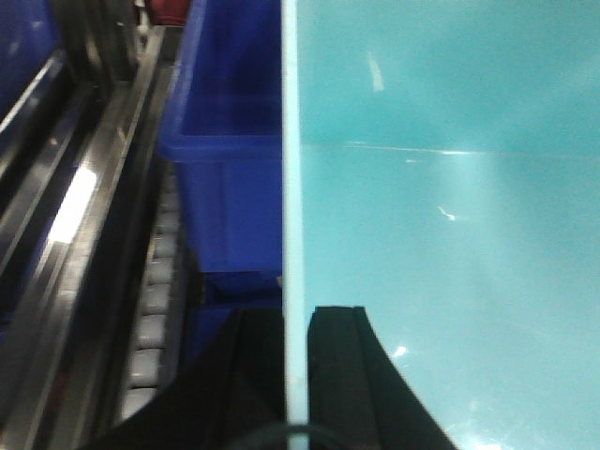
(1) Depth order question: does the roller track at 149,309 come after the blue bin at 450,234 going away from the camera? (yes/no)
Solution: Yes
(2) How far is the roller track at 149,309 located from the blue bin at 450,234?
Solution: A straight line from the roller track at 149,309 to the blue bin at 450,234 would be 34.9 cm long.
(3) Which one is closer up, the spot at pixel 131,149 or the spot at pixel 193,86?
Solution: Of the spot at pixel 193,86 and the spot at pixel 131,149, the one nearer the lens is the spot at pixel 193,86.
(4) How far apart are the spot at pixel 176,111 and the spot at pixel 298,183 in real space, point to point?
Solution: The straight-line distance between the spot at pixel 176,111 and the spot at pixel 298,183 is 29.0 cm.
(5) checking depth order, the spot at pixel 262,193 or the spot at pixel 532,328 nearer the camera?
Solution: Measured from the camera, the closer of the spot at pixel 262,193 and the spot at pixel 532,328 is the spot at pixel 532,328.
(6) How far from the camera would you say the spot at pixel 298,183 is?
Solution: The spot at pixel 298,183 sits 12.7 cm from the camera.
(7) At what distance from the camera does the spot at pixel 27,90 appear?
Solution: The scene depth at the spot at pixel 27,90 is 67.9 cm.
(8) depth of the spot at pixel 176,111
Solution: The spot at pixel 176,111 sits 39.1 cm from the camera.
